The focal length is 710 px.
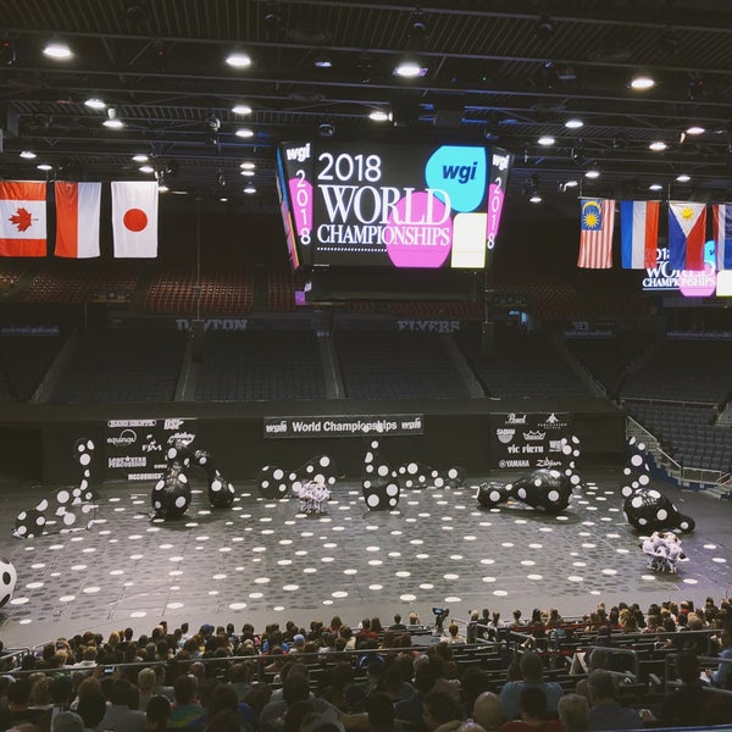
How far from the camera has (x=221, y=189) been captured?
26.4 m

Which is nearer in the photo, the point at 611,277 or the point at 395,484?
the point at 395,484

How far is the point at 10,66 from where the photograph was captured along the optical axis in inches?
404

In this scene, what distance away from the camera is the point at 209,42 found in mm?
9781

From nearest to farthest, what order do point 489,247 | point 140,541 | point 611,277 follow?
point 489,247
point 140,541
point 611,277

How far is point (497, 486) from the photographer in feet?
65.1

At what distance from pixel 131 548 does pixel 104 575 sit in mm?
1729

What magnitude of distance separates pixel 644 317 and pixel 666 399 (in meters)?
6.52

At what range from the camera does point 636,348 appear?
3178cm

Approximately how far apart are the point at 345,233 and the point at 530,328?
892 inches

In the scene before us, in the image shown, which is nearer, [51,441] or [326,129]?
[326,129]

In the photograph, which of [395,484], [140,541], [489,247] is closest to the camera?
[489,247]

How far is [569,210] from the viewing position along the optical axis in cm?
3111

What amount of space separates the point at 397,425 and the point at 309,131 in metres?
14.1

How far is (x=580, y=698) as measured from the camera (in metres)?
4.24

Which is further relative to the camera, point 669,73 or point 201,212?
point 201,212

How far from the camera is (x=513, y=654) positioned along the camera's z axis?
7.90 metres

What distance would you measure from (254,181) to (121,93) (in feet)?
38.2

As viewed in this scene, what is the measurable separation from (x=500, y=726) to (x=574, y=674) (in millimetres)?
3526

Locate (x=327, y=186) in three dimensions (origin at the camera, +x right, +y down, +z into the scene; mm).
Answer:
(-577, -2701, 10586)

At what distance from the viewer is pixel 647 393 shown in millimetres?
27906

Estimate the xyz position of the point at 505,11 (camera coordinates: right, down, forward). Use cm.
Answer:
(179, -454, 903)

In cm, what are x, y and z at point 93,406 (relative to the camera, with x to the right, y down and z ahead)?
(-897, 134, 2320)
